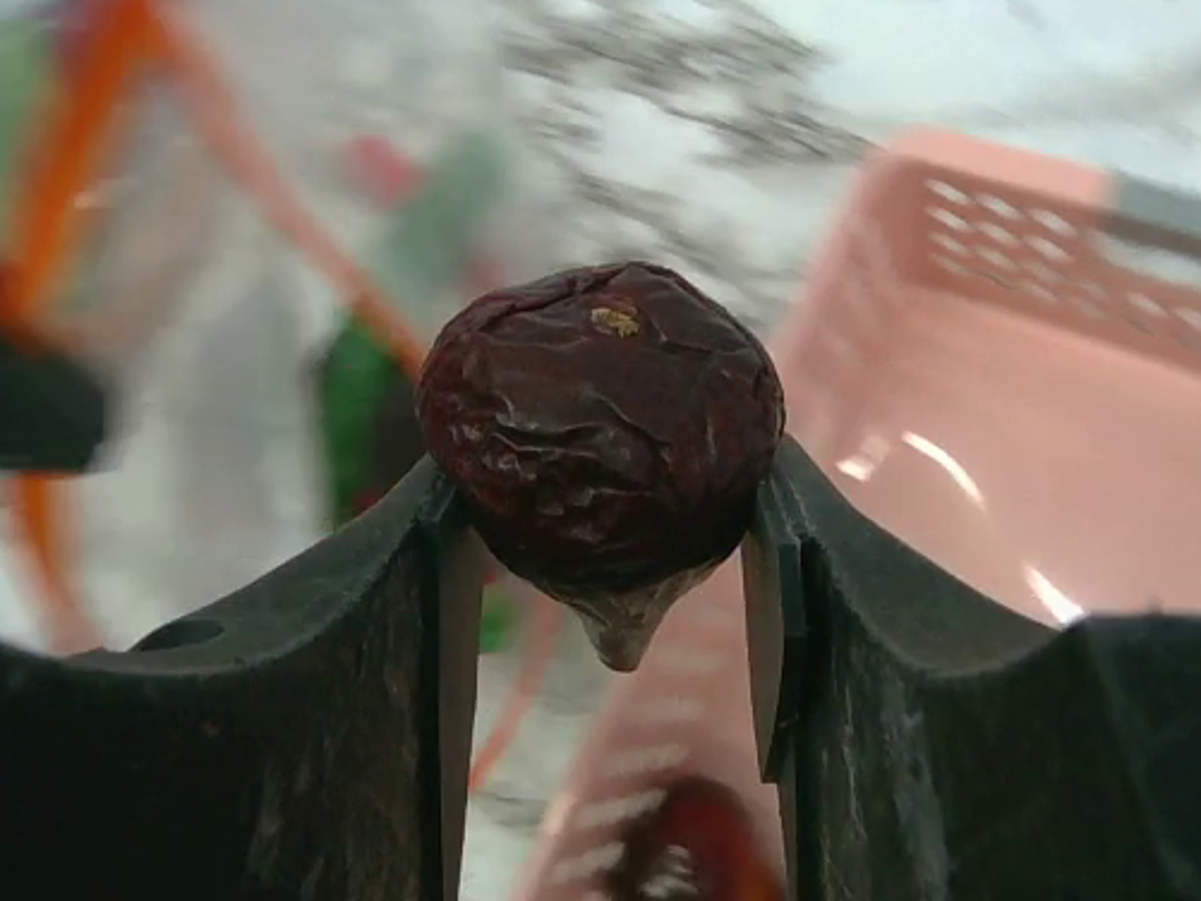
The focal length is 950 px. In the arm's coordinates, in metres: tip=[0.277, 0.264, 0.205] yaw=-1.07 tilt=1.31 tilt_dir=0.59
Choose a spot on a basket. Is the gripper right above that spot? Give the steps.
Basket: pixel (1108, 391)
Spot straight below the gripper: (620, 446)
Error right in the picture ≈ 0.099 m
Error up in the picture ≈ 0.059 m
Picture right, in the arm's axes = (cos(yaw), sin(yaw)) = (cos(-1.07), sin(-1.07)) = (0.480, -0.877)
Picture up, in the arm's axes = (-sin(yaw), cos(yaw)) = (0.877, 0.480)
Move = error right * picture right + error up * picture up = 0.099 * (0.480, -0.877) + 0.059 * (0.877, 0.480) = (0.099, -0.059) m
Target = tip + move = (0.277, 0.264) + (0.099, -0.059) = (0.376, 0.205) m
Length of the move = sqrt(0.099^2 + (-0.059)^2) = 0.115 m
Lined up (within 0.02 m)? 0.115 >= 0.02, so no
